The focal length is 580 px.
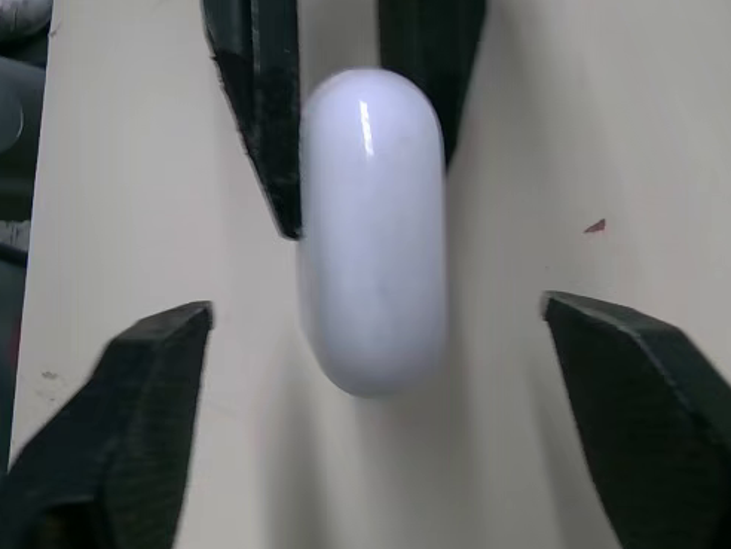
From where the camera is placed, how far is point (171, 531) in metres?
0.08

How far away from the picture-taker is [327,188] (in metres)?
0.09

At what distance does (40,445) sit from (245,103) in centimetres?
6.0

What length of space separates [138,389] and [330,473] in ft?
0.36

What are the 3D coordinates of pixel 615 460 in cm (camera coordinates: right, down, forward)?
(3.4, 2.5, 8.1)

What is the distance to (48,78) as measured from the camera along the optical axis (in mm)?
204

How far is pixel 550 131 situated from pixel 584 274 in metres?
0.05

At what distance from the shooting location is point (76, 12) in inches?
8.23

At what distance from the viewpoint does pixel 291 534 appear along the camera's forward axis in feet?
0.53

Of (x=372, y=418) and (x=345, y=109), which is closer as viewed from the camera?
(x=345, y=109)

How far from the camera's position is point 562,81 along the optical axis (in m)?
0.19

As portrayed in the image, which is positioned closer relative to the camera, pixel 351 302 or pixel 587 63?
pixel 351 302

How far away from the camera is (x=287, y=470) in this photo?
0.17 metres

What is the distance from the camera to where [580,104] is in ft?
0.61

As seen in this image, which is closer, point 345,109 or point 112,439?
point 112,439

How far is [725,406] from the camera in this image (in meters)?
0.07

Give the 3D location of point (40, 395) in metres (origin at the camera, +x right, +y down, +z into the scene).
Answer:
(-0.103, 0.038, 0.177)

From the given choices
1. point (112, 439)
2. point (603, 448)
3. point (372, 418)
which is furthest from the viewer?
point (372, 418)

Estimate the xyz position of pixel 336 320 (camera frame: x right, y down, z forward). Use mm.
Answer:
(-5, 7, 87)

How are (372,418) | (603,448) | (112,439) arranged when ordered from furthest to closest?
(372,418)
(603,448)
(112,439)

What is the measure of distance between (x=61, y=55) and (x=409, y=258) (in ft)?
0.61

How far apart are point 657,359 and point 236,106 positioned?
73mm
